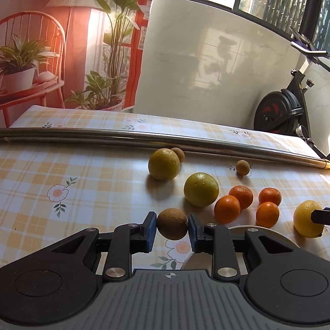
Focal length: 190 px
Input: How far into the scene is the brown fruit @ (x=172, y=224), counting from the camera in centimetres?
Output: 13.1 centimeters
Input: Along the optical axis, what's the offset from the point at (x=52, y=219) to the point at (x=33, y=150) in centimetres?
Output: 8.4 centimeters
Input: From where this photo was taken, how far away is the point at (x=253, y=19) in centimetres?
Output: 100.9 centimeters
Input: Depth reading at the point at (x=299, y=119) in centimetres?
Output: 95.8 centimeters
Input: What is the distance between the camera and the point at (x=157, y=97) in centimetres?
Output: 135.5 centimeters
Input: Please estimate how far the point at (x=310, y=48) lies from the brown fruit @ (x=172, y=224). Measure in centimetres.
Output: 146.1 centimeters
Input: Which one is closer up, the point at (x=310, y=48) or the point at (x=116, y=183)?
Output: the point at (x=116, y=183)
